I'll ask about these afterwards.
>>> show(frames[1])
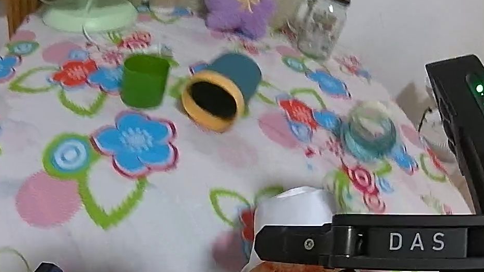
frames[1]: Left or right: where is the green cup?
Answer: left
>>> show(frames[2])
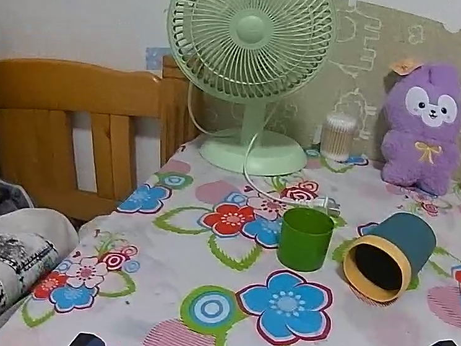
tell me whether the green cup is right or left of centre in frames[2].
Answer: right
